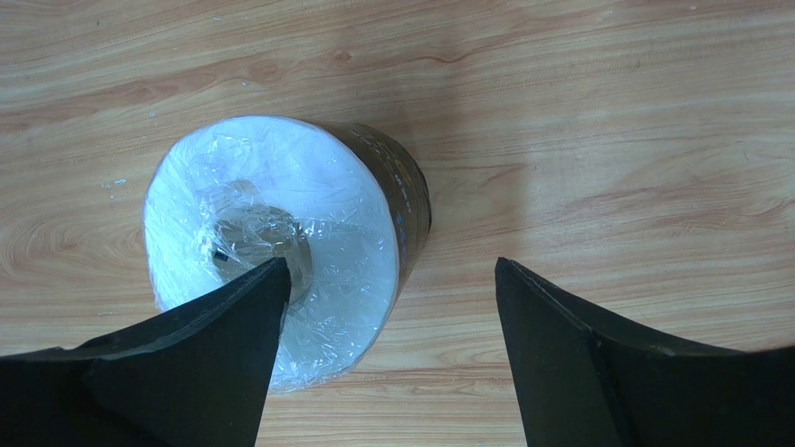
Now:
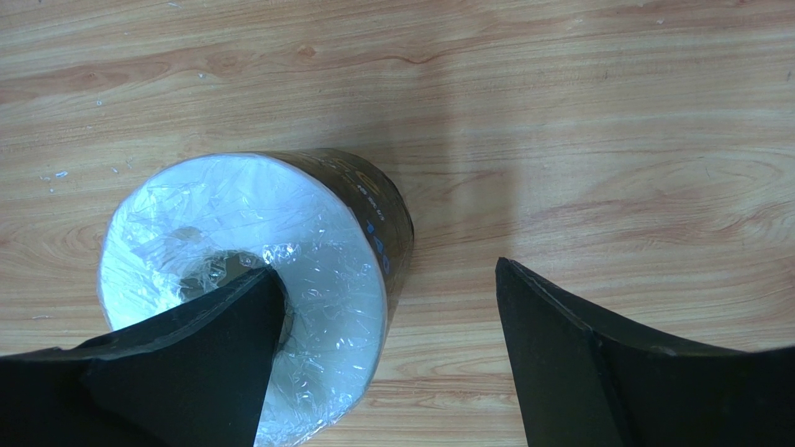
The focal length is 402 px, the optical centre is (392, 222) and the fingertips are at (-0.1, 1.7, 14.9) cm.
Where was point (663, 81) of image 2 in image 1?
[698, 67]
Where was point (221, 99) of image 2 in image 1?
[263, 105]
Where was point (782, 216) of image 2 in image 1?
out of view
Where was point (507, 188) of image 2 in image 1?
[541, 179]
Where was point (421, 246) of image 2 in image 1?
[457, 238]
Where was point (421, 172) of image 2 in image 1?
[456, 167]
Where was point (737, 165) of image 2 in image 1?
[778, 148]
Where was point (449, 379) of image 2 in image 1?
[488, 367]
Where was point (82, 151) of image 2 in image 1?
[138, 160]
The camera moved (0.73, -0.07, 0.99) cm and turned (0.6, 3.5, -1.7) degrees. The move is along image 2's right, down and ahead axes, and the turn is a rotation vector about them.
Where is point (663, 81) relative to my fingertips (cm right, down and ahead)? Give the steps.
Match in image 1: (698, 67)
Lens distortion: small
With the camera's turn undone = (698, 67) rotated by (-0.6, -3.5, 1.7) degrees = (664, 87)
Shift in y = 87 − 81 = 6 px, too small to triangulate
Depth ≈ 19.1 cm
Right of the camera ≈ 13.1 cm
Down from the camera ≈ -6.8 cm
From the fingertips = (right, down, depth) − fingertips = (13.1, -6.8, 19.1) − (-0.1, 1.7, 14.9) = (13.2, -8.5, 4.2) cm
Between the fingers? no
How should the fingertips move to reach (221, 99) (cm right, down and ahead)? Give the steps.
Match in image 1: (263, 105)
Lens distortion: small, but there's too little parallax to triangulate reliably
Depth ≈ 22.6 cm
Right of the camera = (x − centre x) × depth / focal length = (221 − 392) × 22.6 / 402 = -9.6 cm
Down from the camera = (y − centre y) × depth / focal length = (99 − 222) × 22.6 / 402 = -6.9 cm
From the fingertips = (right, down, depth) − fingertips = (-9.6, -6.9, 22.6) − (-0.1, 1.7, 14.9) = (-9.5, -8.6, 7.7) cm
Between the fingers? no
